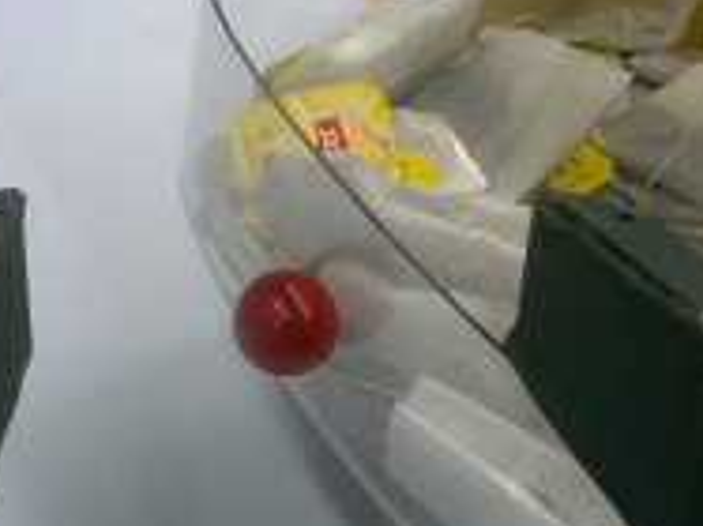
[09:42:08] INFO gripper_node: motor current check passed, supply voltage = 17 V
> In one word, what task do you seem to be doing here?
Grasping
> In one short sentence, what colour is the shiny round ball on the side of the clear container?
The ball is red.
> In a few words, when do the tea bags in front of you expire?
Can't tell from the photo.
> Tell me the distance between pixel x=577, y=283 and pixel x=370, y=13. I need it in centimeters. Roughly is fine.
11 centimeters
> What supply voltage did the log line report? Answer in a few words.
17 V
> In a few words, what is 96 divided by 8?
It's 12.
